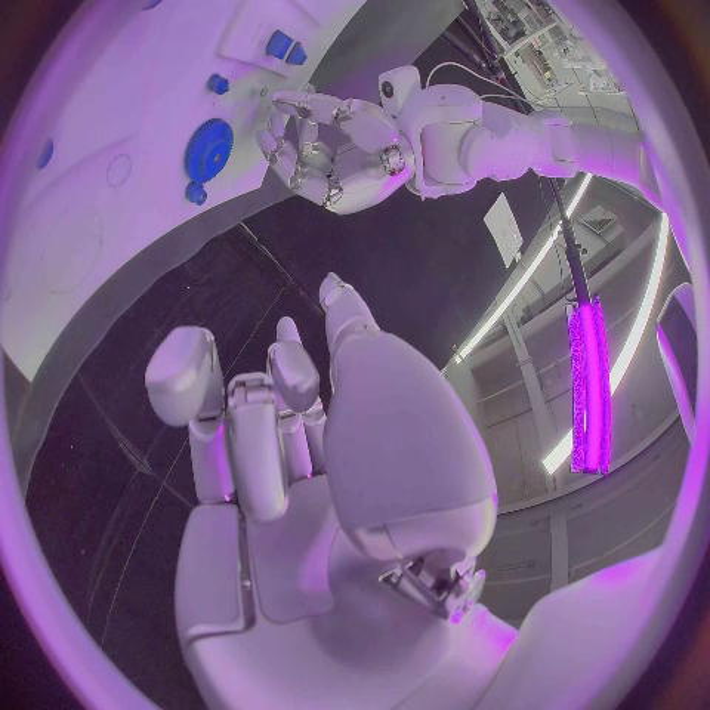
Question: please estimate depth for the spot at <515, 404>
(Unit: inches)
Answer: The spot at <515, 404> is at a depth of 84.9 in.

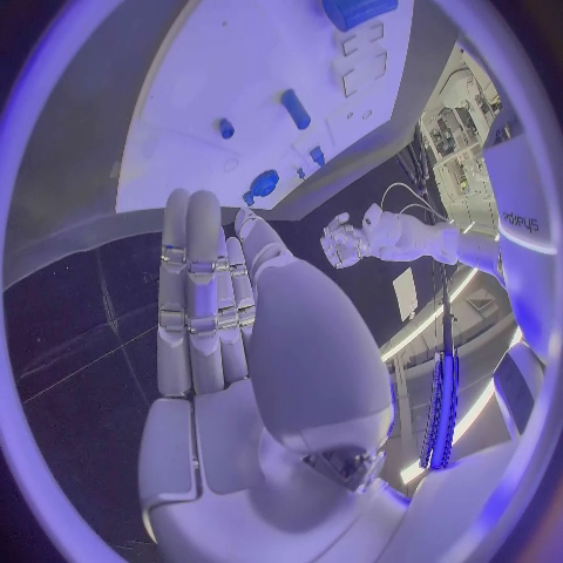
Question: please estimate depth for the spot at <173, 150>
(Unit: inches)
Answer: The spot at <173, 150> is at a depth of 4.9 in.

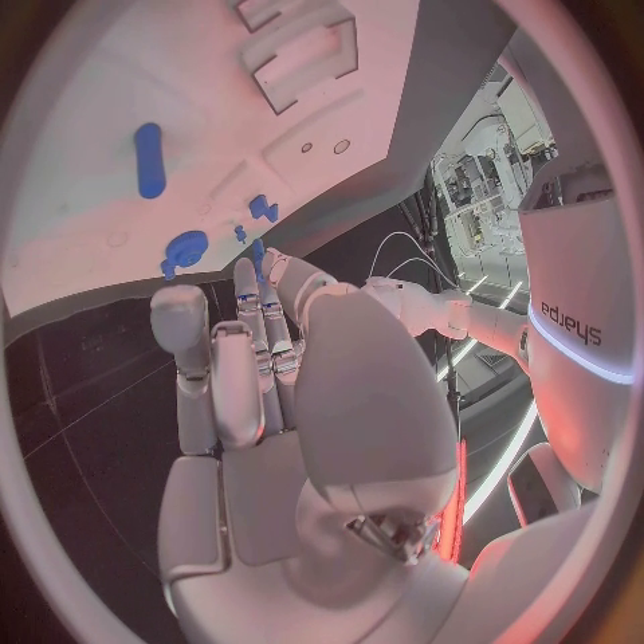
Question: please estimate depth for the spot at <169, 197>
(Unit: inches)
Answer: The spot at <169, 197> is at a depth of 4.8 in.

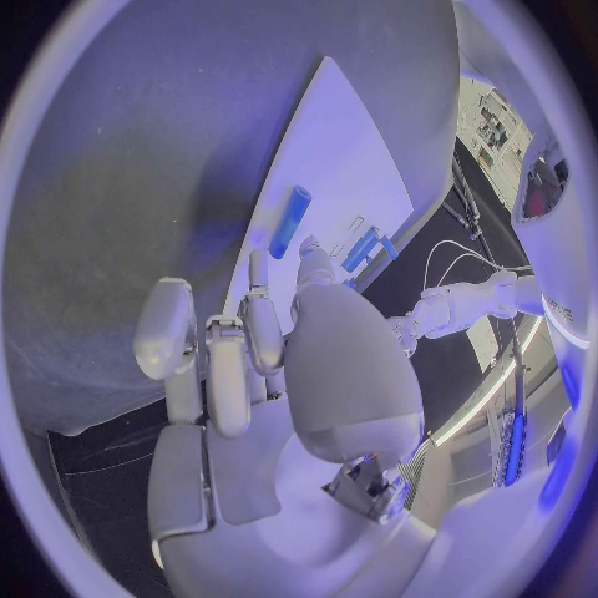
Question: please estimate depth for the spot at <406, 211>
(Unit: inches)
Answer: The spot at <406, 211> is at a depth of 11.4 in.

